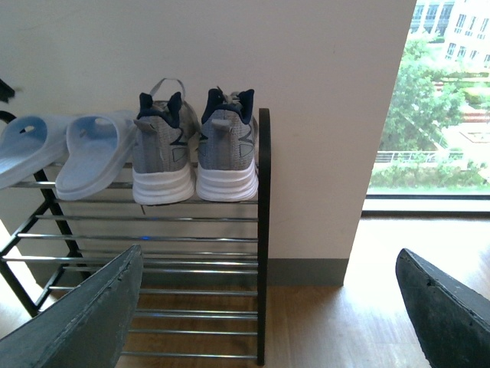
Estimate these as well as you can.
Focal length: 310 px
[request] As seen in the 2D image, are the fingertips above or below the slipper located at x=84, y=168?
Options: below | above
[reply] below
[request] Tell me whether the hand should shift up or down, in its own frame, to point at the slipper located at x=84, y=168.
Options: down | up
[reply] down
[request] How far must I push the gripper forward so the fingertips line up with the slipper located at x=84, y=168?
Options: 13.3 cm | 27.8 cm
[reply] 27.8 cm
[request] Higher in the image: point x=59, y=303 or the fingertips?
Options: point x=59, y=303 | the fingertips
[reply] the fingertips
